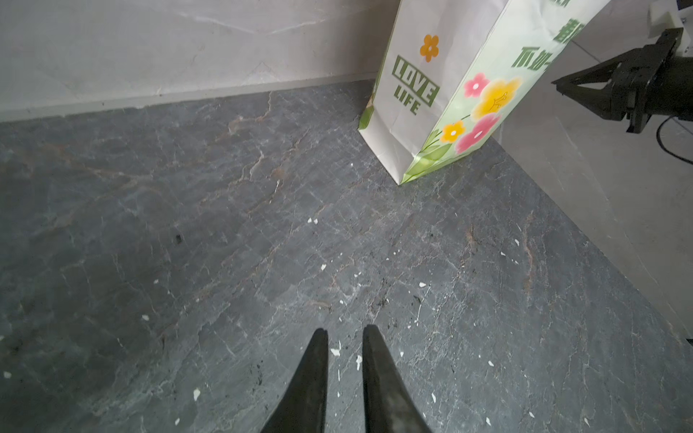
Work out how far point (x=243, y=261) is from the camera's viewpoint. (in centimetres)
23.8
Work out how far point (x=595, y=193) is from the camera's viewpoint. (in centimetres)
48.6
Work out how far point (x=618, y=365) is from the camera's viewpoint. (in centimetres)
32.8
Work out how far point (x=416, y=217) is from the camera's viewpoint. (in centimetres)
34.3
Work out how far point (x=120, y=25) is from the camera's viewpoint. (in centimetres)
25.1
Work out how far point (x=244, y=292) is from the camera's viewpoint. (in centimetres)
22.5
